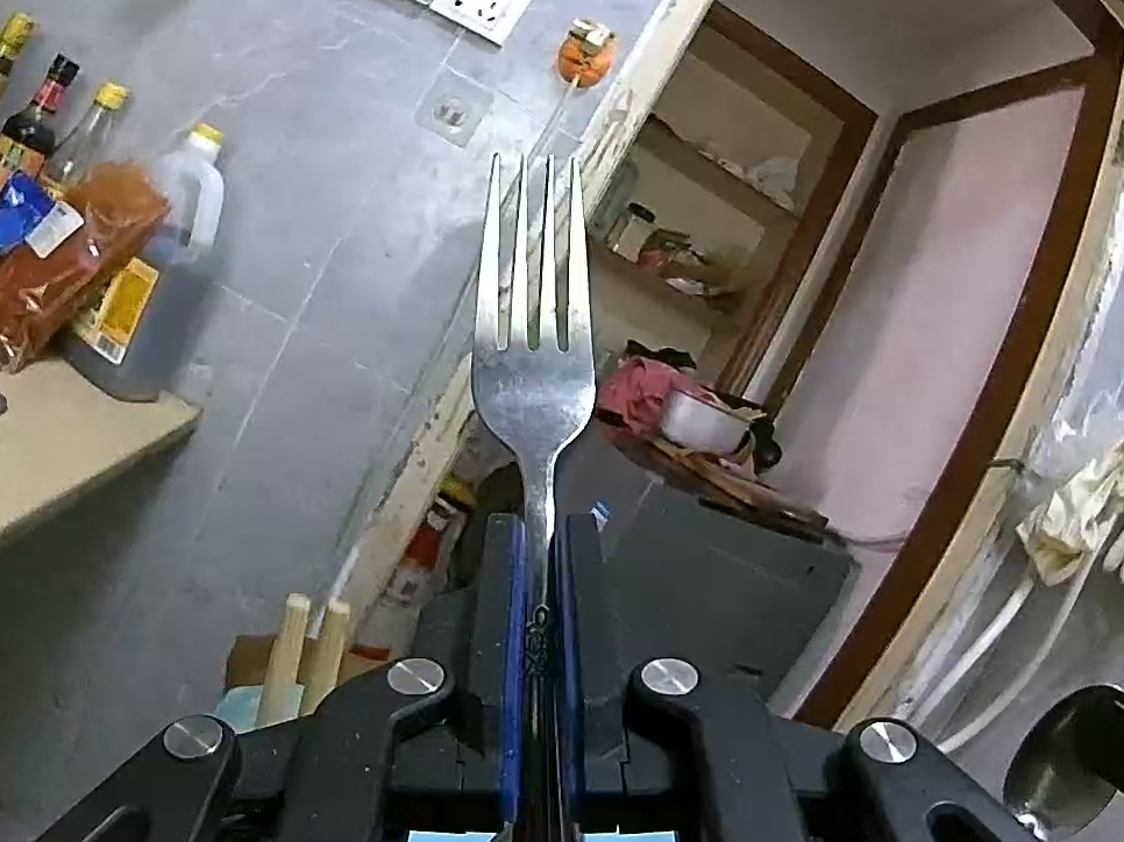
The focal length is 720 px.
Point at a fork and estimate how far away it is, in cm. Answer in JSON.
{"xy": [531, 390], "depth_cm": 14.3}
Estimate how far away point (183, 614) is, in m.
0.678
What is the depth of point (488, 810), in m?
0.066
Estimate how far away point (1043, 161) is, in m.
1.191
